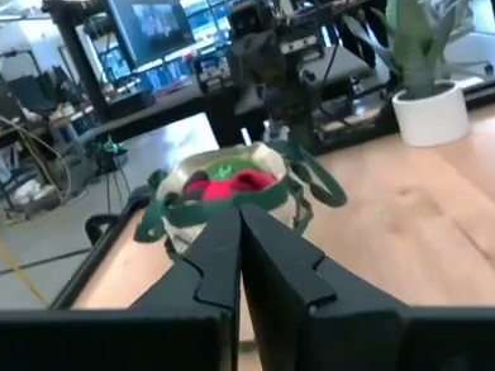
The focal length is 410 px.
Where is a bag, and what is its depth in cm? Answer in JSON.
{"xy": [174, 219], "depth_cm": 35.4}
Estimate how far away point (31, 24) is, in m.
5.413
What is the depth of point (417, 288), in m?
0.362
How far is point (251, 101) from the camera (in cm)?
109.4
